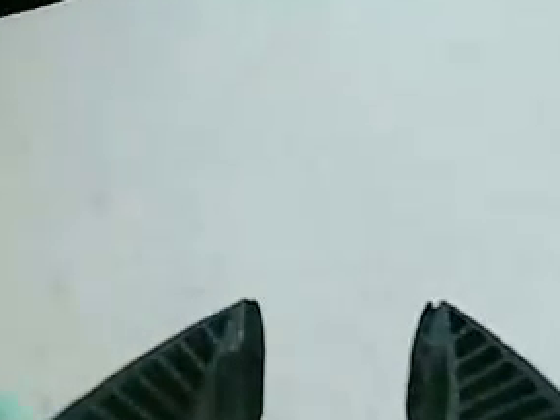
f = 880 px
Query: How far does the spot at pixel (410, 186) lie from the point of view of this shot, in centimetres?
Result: 26.4cm
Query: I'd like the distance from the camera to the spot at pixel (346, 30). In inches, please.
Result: 12.4in
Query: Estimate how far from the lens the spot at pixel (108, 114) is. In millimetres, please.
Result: 303mm
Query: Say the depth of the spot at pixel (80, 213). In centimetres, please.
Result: 27.5cm
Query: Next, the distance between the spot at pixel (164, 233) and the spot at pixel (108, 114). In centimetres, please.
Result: 6.0cm
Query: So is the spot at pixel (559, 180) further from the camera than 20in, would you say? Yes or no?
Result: no
